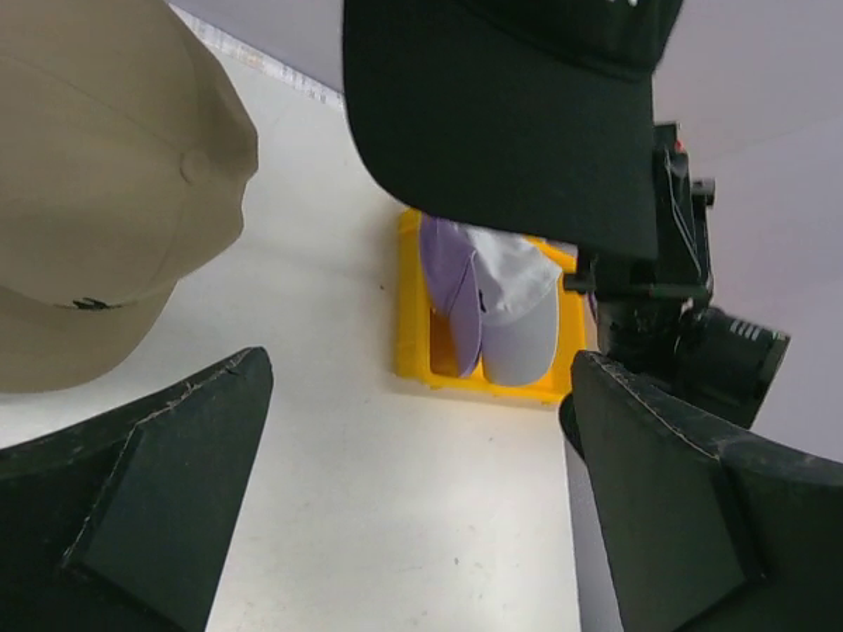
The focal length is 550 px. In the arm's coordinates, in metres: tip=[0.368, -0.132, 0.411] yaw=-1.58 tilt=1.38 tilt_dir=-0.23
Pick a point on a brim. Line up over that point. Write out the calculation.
Brim: pixel (485, 132)
Going straight down, the gripper lands at: (34, 462)
Gap right in the image ≈ 0.020 m
Gap up in the image ≈ 0.083 m
Image right, in the arm's axes = (cos(yaw), sin(yaw)) = (cos(-1.58), sin(-1.58)) = (-0.009, -1.000)
Image up, in the arm's axes = (-sin(yaw), cos(yaw)) = (1.000, -0.009)
Move = gap right × image right + gap up × image up = 0.020 × (-0.009, -1.000) + 0.083 × (1.000, -0.009) = (0.083, -0.021) m
Target = tip + move = (0.368, -0.132) + (0.083, -0.021) = (0.451, -0.153) m
Distance to move = √(0.083² + (-0.021)²) = 0.086 m
Lined up before the move (within 0.02 m)? 0.086 ≥ 0.02, so no
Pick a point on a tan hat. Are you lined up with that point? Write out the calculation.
Tan hat: pixel (129, 162)
Going straight down, the gripper lands at: (34, 462)
Gap right in the image ≈ -0.045 m (measured in the arm's xy plane; from this camera angle, the point appears right of the landing spot)
Gap up in the image ≈ 0.115 m
Image right, in the arm's axes = (cos(yaw), sin(yaw)) = (cos(-1.58), sin(-1.58)) = (-0.009, -1.000)
Image up, in the arm's axes = (-sin(yaw), cos(yaw)) = (1.000, -0.009)
Move = gap right × image right + gap up × image up = -0.045 × (-0.009, -1.000) + 0.115 × (1.000, -0.009) = (0.115, 0.044) m
Target = tip + move = (0.368, -0.132) + (0.115, 0.044) = (0.483, -0.088) m
Distance to move = √(0.115² + 0.044²) = 0.123 m
Lined up (within 0.02 m)? 0.123 ≥ 0.02, so no
